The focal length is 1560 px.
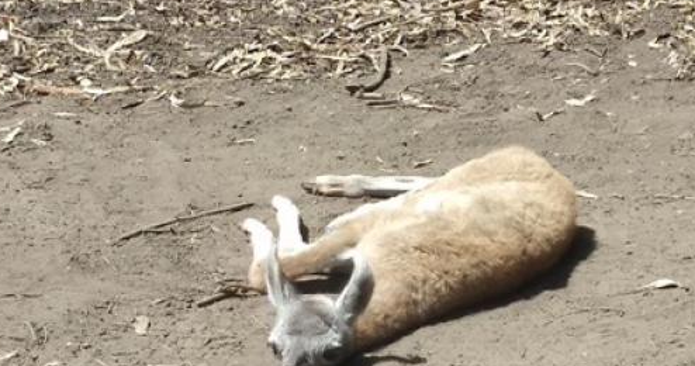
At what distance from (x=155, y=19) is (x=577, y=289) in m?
3.95

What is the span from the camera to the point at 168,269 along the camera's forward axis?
753 centimetres

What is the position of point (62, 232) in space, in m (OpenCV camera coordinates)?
(-1.44, 0.25, 7.84)

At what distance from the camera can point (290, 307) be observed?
6971mm

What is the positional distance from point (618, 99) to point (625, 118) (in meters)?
0.26

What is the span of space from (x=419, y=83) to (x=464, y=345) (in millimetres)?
2781

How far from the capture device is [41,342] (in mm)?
6968

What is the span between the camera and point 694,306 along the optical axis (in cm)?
696

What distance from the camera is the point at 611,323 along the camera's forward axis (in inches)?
272

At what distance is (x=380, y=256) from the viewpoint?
7279 mm

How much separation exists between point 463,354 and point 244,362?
0.97 metres

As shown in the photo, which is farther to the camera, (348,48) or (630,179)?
(348,48)

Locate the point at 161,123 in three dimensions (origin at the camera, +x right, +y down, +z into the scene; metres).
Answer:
(-1.07, -0.34, 8.96)

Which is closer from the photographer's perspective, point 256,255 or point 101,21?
point 256,255

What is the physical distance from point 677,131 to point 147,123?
9.80ft

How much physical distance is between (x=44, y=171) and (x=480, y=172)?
7.89ft

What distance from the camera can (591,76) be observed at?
30.5 ft

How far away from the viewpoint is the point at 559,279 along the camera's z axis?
735cm

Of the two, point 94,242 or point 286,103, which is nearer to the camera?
point 94,242

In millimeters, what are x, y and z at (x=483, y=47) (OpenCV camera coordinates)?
(839, -839, 9680)

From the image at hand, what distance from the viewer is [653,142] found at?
851cm
